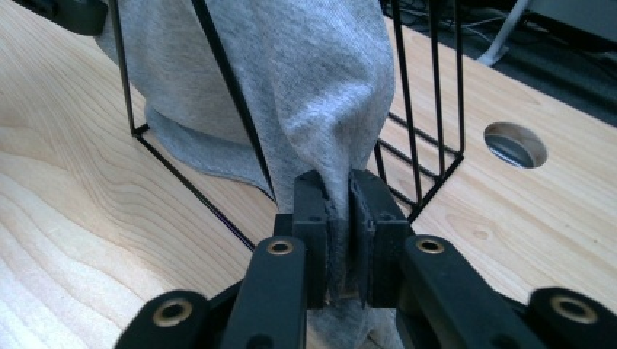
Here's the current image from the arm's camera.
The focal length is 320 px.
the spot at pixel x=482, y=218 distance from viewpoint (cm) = 21.5
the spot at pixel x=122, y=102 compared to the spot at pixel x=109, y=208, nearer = spot at pixel x=109, y=208
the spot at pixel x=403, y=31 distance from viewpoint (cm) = 34.3
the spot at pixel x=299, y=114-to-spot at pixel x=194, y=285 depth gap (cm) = 7.8
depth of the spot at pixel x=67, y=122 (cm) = 23.8
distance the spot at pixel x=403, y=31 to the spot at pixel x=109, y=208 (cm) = 32.4
